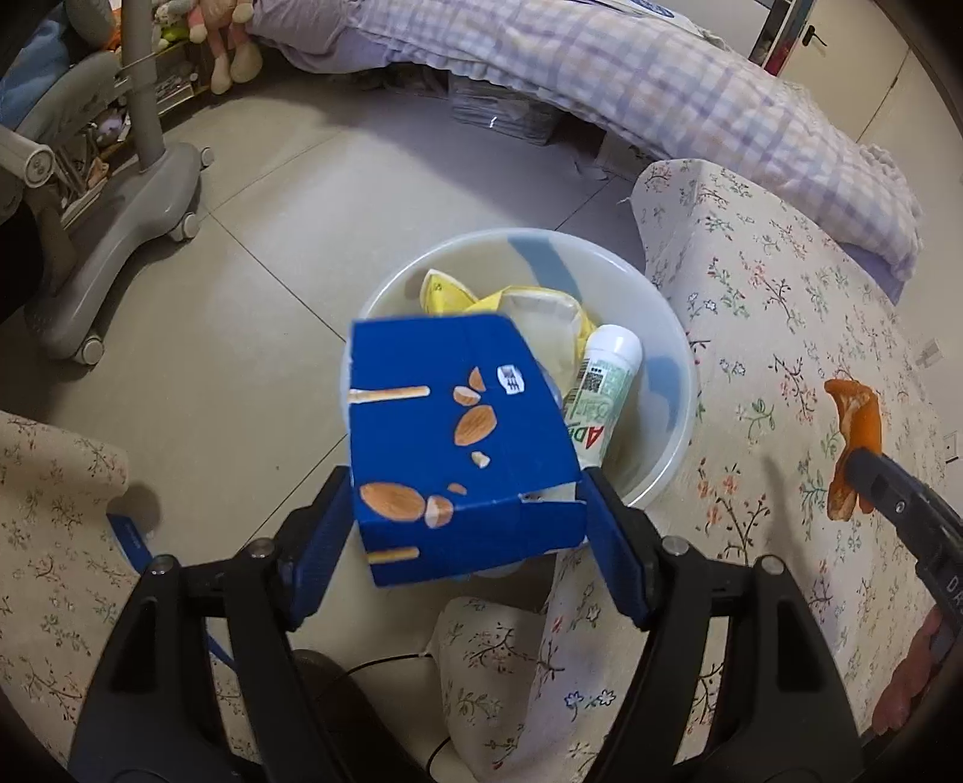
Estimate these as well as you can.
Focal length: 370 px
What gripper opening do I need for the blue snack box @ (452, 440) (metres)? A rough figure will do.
0.07
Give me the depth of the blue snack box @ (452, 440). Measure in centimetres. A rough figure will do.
11
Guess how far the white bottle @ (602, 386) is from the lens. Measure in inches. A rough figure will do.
8
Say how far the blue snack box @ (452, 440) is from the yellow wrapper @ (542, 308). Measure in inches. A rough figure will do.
5
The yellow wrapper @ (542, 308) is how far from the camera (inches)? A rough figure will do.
8
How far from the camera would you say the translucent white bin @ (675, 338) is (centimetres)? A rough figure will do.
18
